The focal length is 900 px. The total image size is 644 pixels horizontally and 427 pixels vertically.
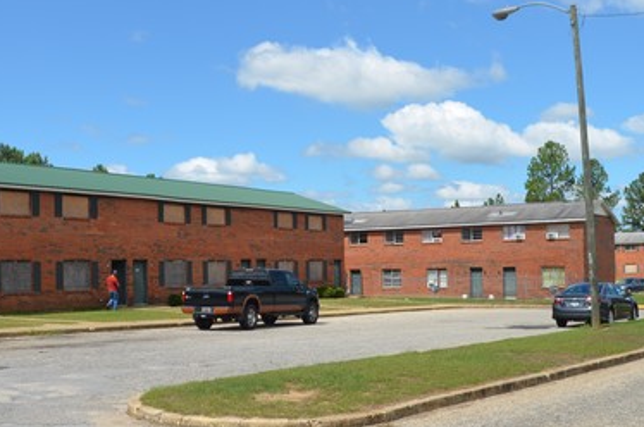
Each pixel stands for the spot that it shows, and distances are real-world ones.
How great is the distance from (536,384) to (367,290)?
5889cm

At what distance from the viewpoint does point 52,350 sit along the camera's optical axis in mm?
21096

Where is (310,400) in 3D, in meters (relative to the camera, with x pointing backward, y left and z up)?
(-11.52, 0.15, -2.41)

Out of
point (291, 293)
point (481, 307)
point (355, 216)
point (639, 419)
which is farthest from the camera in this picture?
point (355, 216)

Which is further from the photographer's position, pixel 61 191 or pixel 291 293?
pixel 61 191

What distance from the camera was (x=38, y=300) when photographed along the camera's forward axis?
39.0 metres

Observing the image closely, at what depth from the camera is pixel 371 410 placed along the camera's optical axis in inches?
430

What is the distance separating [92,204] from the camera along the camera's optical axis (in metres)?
42.0

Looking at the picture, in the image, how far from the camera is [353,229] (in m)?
74.2

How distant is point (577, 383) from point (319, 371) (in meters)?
4.42

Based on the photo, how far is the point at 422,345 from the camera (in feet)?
72.0

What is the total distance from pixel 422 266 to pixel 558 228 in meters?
11.1

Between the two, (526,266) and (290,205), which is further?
(526,266)

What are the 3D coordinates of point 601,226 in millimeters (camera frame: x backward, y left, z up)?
(-67205, -20719, -988)

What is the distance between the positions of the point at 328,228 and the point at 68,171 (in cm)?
1817

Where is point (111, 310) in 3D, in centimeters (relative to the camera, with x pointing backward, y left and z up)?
(-3915, 926, -427)

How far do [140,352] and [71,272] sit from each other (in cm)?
2142

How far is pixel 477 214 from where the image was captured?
6923cm

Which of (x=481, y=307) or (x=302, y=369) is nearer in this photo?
(x=302, y=369)

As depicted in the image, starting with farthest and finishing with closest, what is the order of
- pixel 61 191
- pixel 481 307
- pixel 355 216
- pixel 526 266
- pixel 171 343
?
1. pixel 355 216
2. pixel 526 266
3. pixel 481 307
4. pixel 61 191
5. pixel 171 343

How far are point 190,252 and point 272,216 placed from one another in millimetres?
7498

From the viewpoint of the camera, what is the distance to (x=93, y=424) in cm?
1058

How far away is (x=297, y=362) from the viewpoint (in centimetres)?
1746
